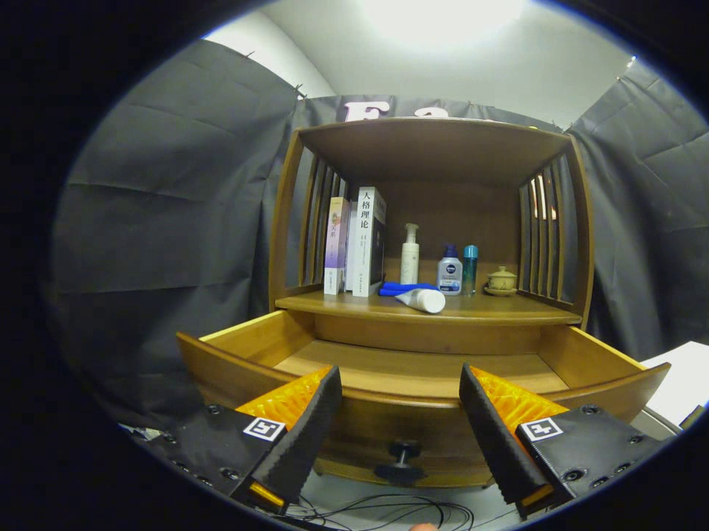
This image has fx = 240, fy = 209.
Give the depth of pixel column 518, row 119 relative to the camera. 98.2 centimeters
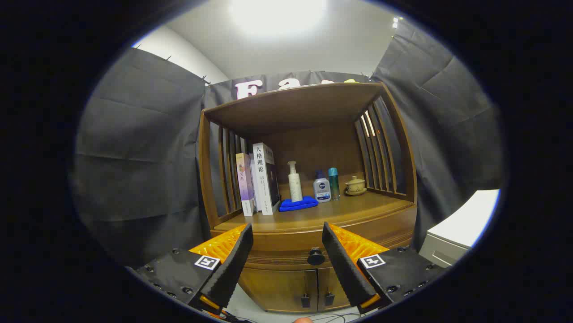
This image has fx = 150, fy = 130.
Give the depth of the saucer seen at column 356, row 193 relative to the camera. 53.8 centimeters
